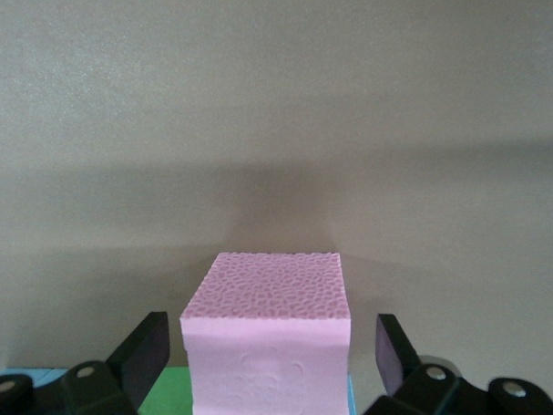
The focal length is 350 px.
Q1. Must the jaws be moved left so they line up with the green block at column 172, row 392?
a) No
b) Yes
A1. b

Q2. what is distance of the pink block at column 266, row 343 to the camera
a) 12.0 centimeters
b) 6.6 centimeters
A2. a

Q3. How much does the wrist need to advance for the fingertips to be even with the green block at column 172, row 392?
A3. 0.8 centimeters

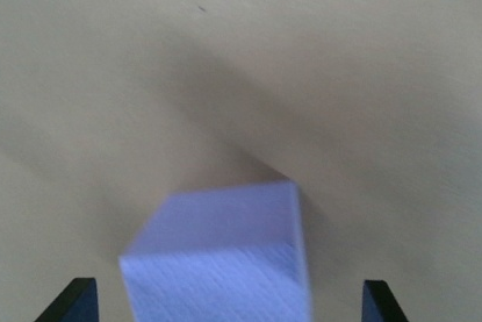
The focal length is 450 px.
Q4. what is distance of the loose purple cube at column 225, row 307 to the camera
a) 15.5 centimeters
b) 25.5 centimeters
c) 42.1 centimeters
A4. a

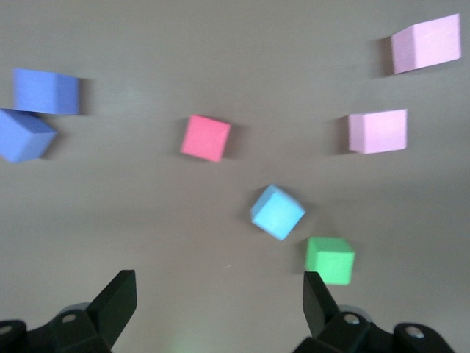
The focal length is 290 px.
Q5. what is distance of the green block to the camera
a) 84.5 centimeters
b) 47.4 centimeters
A5. b

